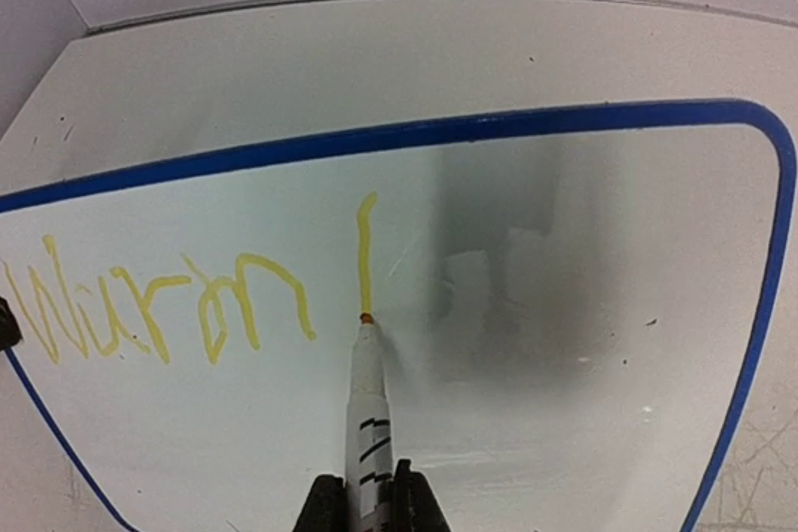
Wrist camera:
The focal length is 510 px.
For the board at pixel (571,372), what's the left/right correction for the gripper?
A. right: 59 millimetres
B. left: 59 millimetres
A
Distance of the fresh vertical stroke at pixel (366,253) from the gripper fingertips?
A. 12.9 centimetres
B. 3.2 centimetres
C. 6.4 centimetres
C
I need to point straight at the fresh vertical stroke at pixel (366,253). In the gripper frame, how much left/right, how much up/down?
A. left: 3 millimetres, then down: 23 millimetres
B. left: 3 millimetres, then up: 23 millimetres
B
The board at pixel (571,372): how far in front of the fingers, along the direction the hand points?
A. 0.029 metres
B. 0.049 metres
B
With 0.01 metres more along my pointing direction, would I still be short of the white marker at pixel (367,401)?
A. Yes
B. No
A
